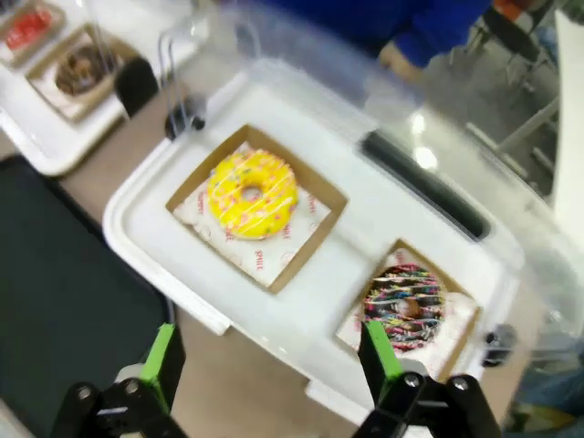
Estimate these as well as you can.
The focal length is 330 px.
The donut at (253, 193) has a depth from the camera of 34.2 centimetres.
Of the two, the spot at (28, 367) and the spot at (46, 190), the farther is the spot at (46, 190).
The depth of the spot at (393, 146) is 17.1 centimetres.
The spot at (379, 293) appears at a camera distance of 31.8 centimetres.
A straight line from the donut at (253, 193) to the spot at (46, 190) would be 26.4 centimetres long.
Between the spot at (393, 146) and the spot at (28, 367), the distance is 43.4 centimetres.
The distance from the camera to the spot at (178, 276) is 32.5 centimetres.
